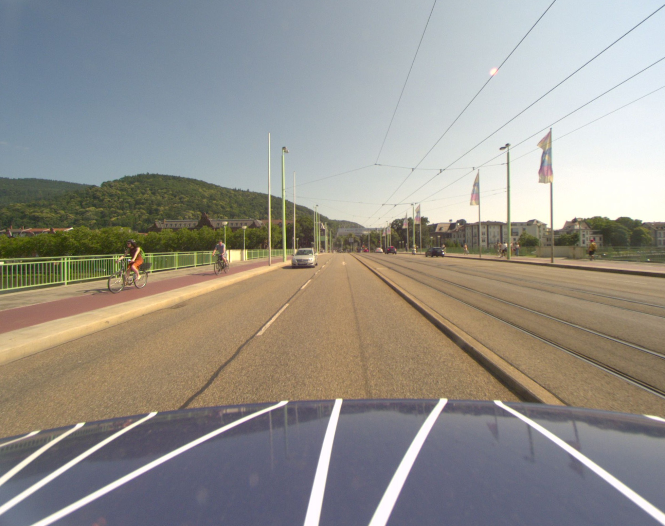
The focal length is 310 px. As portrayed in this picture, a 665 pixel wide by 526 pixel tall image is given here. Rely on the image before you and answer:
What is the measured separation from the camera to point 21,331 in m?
6.00

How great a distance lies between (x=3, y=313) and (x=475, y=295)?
12.2 meters

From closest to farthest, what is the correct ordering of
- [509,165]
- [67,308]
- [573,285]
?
[67,308] → [573,285] → [509,165]

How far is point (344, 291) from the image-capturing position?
1117 cm

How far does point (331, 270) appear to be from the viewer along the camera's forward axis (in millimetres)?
20840

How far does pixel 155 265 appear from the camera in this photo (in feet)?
55.1

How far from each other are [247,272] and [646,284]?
18.7 metres

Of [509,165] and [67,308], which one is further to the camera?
[509,165]

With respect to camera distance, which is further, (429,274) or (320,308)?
(429,274)

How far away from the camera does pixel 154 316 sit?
26.2 ft

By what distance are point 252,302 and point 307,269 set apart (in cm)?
1282

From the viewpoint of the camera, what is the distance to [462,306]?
7868 millimetres

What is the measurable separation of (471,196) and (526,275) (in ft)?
68.1

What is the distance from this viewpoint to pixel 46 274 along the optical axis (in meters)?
10.7

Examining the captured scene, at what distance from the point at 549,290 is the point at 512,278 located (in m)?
3.15

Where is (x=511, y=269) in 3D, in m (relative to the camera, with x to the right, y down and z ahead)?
(11.59, 0.37, 19.75)

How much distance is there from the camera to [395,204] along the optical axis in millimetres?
28506

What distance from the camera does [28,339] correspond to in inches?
219

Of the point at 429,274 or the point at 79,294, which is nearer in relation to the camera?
the point at 79,294

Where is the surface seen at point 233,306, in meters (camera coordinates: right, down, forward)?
(-2.85, 1.23, 9.07)

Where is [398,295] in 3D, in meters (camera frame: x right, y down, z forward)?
(2.07, 1.00, 9.67)

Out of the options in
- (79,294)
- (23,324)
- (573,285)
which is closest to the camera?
(23,324)

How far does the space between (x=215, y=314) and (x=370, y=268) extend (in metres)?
13.0
